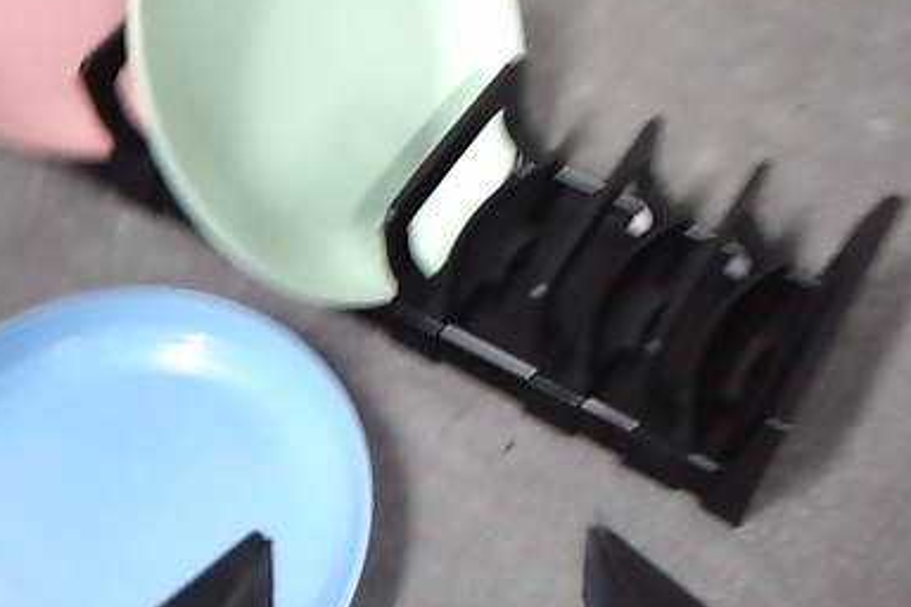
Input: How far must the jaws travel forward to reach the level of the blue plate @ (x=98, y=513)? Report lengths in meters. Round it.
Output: Roughly 0.26 m
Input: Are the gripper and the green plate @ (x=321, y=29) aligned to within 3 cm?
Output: No
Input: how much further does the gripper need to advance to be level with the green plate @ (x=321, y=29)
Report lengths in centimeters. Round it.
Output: Roughly 37 cm
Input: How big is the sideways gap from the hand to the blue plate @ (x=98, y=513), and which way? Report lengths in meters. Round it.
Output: 0.13 m left
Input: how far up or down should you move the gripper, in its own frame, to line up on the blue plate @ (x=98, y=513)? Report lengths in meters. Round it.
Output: 0.16 m down
